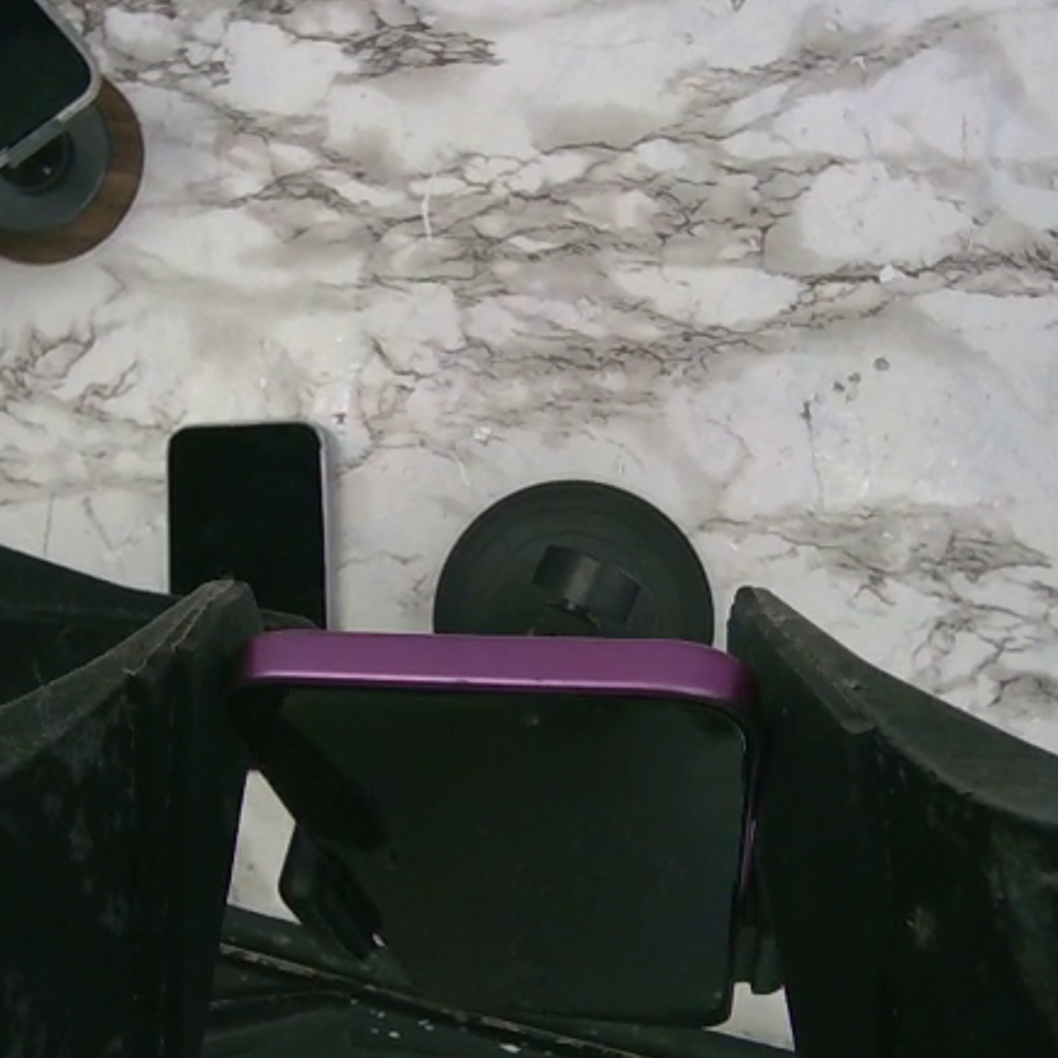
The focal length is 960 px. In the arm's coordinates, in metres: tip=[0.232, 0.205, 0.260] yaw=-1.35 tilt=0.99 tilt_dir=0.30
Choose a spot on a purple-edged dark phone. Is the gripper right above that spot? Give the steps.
Purple-edged dark phone: pixel (522, 805)
Going straight down, the gripper lands at: (496, 614)
Gap right in the picture ≈ 0.005 m
Gap up in the picture ≈ -0.028 m
Picture right, in the arm's axes = (cos(yaw), sin(yaw)) = (cos(-1.35), sin(-1.35)) = (0.219, -0.976)
Picture up, in the arm's axes = (-sin(yaw), cos(yaw)) = (0.976, 0.219)
Move = gap right × picture right + gap up × picture up = 0.005 × (0.219, -0.976) + (-0.028) × (0.976, 0.219) = (-0.026, -0.011) m
Target = tip + move = (0.232, 0.205) + (-0.026, -0.011) = (0.206, 0.194) m
Length of the move = √((-0.026)² + (-0.011)²) = 0.028 m
Lined up (within 0.02 m)? 0.028 ≥ 0.02, so no
